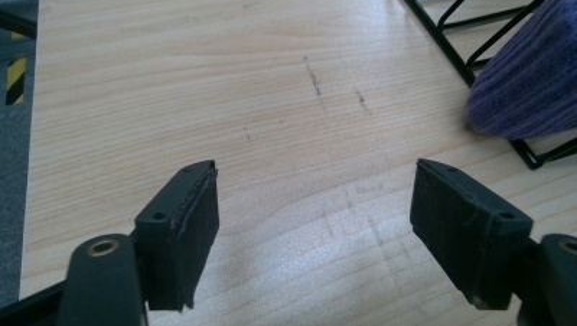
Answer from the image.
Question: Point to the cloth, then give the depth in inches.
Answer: (x=533, y=82), 4.9 inches

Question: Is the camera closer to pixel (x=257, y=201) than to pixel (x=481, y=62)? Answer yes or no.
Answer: yes

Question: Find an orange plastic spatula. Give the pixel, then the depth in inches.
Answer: There isn't an orange plastic spatula in this view.

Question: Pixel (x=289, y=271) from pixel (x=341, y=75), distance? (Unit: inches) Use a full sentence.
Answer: From pixel (x=289, y=271) to pixel (x=341, y=75) it is 4.3 inches.

